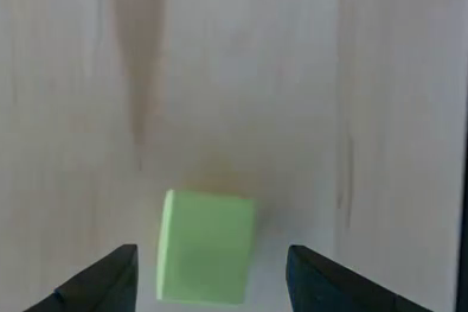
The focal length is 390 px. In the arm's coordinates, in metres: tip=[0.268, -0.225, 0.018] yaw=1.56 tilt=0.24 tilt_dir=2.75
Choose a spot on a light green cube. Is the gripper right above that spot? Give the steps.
Light green cube: pixel (205, 247)
Spot straight below the gripper: (210, 250)
Gap right in the image: about -0.001 m
Gap up in the image: about 0.001 m
Image right, in the arm's axes = (cos(yaw), sin(yaw)) = (cos(1.56), sin(1.56)) = (0.011, 1.000)
Image up, in the arm's axes = (-sin(yaw), cos(yaw)) = (-1.000, 0.011)
Move = gap right * image right + gap up * image up = -0.001 * (0.011, 1.000) + 0.001 * (-1.000, 0.011) = (-0.001, -0.001) m
New position = tip + move = (0.268, -0.225) + (-0.001, -0.001) = (0.267, -0.226) m
Distance to move = sqrt((-0.001)^2 + (-0.001)^2) = 0.001 m
Lined up (within 0.02 m)? 0.001 < 0.02, so yes
